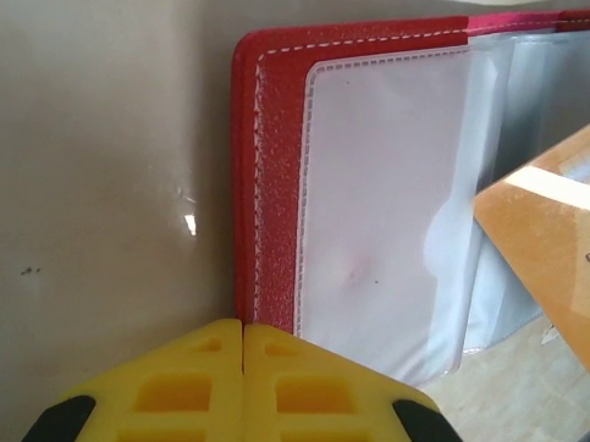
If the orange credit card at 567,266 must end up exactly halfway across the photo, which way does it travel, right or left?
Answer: Left
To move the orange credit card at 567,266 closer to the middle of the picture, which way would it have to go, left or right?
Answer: Left
